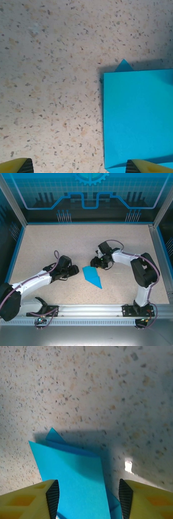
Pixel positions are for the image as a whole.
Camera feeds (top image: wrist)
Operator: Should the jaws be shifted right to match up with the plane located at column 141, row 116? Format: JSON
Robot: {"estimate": true}
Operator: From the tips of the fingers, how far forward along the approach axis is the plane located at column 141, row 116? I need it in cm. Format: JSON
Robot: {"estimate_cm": 10}
